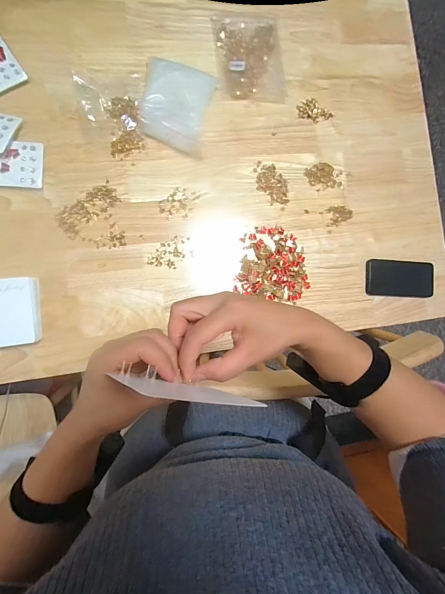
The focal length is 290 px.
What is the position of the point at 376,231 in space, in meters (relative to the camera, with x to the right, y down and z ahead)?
(0.329, -0.140, 0.630)

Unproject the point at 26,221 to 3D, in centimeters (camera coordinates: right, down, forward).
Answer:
(-34.6, -13.3, 52.0)

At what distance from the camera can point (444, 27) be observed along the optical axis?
1.626m

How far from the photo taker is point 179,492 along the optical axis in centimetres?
24.4

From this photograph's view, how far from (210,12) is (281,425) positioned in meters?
0.799

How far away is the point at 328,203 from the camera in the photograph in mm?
612

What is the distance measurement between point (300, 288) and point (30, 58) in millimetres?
658

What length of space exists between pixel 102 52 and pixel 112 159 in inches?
8.31

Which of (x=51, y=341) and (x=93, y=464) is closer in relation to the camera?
(x=93, y=464)

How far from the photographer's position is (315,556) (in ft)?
0.616

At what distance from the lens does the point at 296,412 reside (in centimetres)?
45.3

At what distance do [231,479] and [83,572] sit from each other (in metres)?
0.119

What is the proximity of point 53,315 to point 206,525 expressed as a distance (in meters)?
0.437

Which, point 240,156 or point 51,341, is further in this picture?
point 240,156

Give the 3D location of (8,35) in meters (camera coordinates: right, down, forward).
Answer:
(-0.389, -0.474, 0.536)

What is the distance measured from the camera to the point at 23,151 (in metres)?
0.519

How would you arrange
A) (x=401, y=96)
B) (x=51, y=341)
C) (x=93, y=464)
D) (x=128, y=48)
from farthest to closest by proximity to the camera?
(x=401, y=96), (x=128, y=48), (x=51, y=341), (x=93, y=464)

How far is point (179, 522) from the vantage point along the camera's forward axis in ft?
0.719

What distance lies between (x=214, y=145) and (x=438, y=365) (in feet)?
5.095

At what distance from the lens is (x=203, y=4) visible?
611 mm

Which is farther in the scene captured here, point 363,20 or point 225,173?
point 363,20

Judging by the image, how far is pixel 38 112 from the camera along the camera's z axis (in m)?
0.536

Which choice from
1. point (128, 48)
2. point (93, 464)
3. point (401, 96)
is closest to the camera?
point (93, 464)
